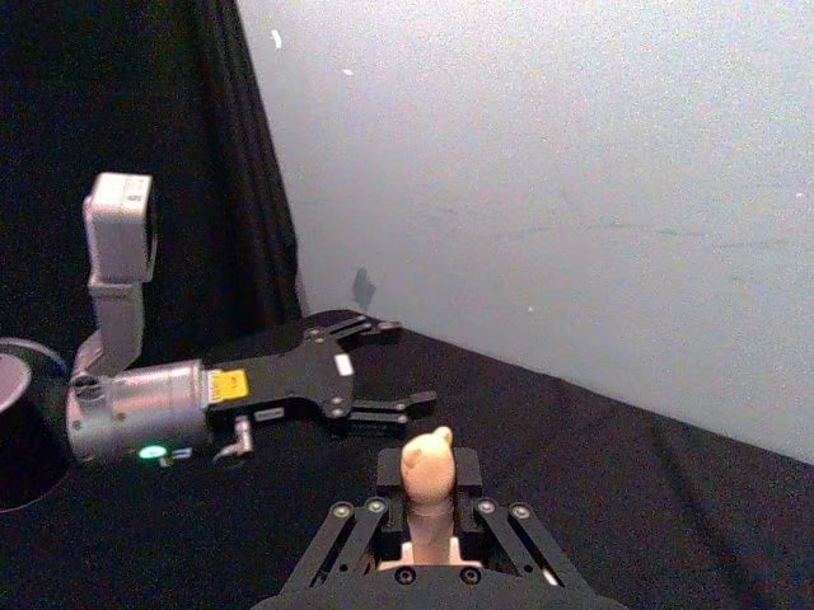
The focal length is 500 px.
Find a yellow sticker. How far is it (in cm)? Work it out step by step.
Location: (227, 384)
Edge pixels: (210, 386), (247, 386)
Size in the image = 247 - 210 = 37 px
Actual size ~ 2.4 cm
Distance from the camera = focal length * actual size / size in the image = 500 * 2.4 / 37 = 32.4 cm
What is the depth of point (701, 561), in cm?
32.5
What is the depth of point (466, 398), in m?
0.55
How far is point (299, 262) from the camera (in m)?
0.97
